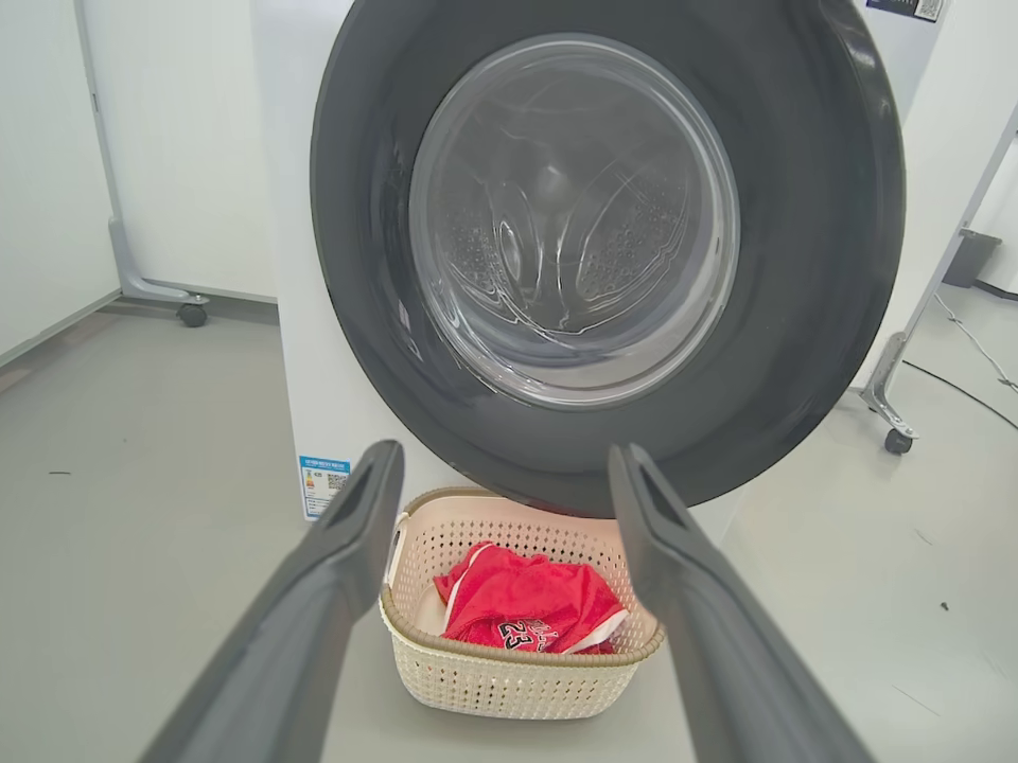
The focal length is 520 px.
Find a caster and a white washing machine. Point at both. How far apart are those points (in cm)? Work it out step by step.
Caster: at (192, 314), depth ≈ 113.1 cm
White washing machine: at (588, 176), depth ≈ 45.7 cm
Gap across the image ≈ 78.3 cm
Depth gap = 113.1 − 45.7 = 67.4 cm
Distance = √(gap across the image² + depth gap²) = √(78.3² + 67.4²) = 103.3 cm
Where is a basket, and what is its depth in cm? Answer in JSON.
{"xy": [470, 679], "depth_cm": 43.8}
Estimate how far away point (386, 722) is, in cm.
49.9
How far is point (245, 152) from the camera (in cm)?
100.5
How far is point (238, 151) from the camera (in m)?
1.006
